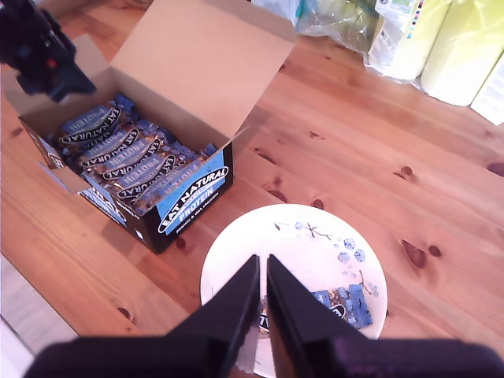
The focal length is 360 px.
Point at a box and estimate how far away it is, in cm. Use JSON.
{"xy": [198, 61], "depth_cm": 46.3}
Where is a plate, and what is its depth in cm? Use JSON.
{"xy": [323, 251], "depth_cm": 42.3}
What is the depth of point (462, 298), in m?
0.403
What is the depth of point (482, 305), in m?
0.399
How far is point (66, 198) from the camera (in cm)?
47.4
